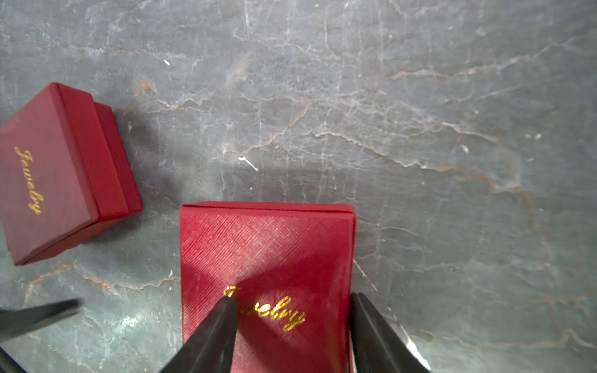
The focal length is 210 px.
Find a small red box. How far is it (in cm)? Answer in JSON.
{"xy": [270, 253], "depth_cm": 8.6}
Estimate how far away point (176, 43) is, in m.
0.143
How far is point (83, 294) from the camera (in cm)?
17.5
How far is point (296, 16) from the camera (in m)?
0.121
